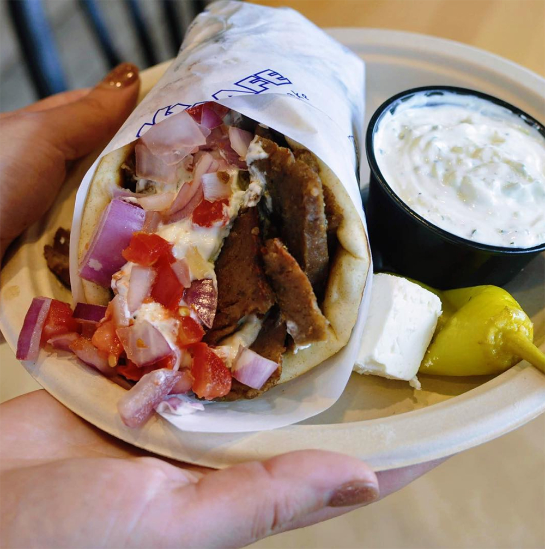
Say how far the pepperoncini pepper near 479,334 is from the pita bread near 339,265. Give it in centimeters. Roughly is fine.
6 centimeters
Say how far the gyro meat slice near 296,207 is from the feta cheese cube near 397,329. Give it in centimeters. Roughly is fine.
6 centimeters
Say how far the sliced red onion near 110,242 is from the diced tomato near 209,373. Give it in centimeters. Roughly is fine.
6 centimeters
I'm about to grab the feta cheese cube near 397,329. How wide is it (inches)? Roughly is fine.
1 inch
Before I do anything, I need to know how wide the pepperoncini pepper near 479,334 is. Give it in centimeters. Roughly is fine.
3 centimeters
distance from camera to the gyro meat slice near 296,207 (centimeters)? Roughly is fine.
26 centimeters
